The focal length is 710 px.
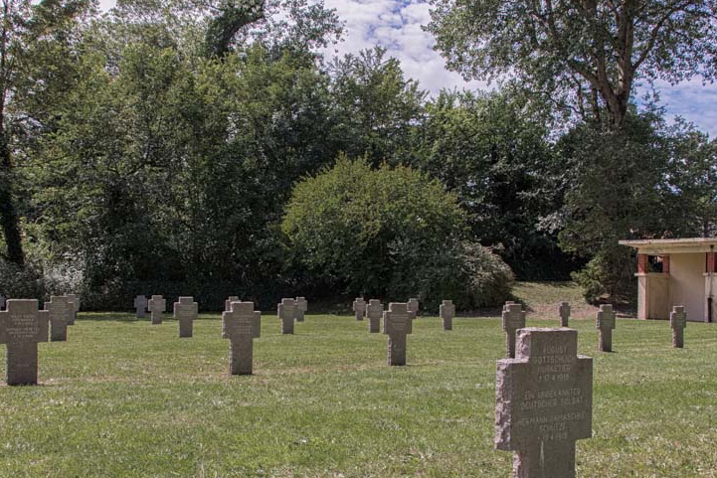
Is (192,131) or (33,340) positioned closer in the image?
(33,340)

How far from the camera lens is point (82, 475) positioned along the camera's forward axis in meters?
5.21

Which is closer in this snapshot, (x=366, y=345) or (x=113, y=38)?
(x=366, y=345)

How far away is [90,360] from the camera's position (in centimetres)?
1225

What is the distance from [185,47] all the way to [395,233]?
20706mm

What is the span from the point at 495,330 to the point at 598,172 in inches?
486

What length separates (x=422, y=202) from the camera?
3351cm

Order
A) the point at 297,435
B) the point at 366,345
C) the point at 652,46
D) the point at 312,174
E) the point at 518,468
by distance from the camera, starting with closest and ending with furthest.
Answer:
the point at 518,468 < the point at 297,435 < the point at 366,345 < the point at 652,46 < the point at 312,174

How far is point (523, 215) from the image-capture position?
138 feet

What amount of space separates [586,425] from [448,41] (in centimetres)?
3088

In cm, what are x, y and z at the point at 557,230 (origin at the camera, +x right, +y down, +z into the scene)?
(1170, -51, 4163)

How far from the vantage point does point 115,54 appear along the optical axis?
43.2 metres

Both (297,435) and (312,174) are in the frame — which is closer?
(297,435)

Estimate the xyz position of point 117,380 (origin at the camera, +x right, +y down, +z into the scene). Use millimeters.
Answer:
(-3415, 2007, 10013)

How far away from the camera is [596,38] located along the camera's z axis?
29068 mm

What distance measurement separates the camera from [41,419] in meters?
7.02

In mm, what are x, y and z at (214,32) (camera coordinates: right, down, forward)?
(-8863, -12692, 44458)

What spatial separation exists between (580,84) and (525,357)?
3300 centimetres

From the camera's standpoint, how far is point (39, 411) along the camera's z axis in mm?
7444

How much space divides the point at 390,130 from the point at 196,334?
1109 inches

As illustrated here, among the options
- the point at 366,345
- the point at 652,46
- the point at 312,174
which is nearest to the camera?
the point at 366,345

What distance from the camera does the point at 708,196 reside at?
3299 cm

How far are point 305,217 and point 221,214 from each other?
6.02 m
